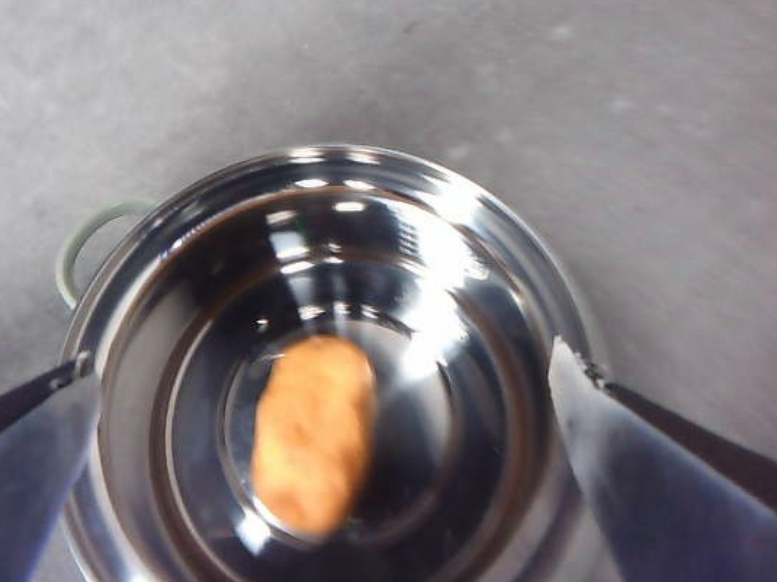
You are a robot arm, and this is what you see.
Query: In the camera image, which way should you move to go from the open steamer at (436, 250) toward the potato at (315, 430), right or left?
Result: left
Query: If x increases rightward in the image, is the image x of the potato at (315, 430) minus the image x of the open steamer at (436, 250) positive or negative?
Result: negative
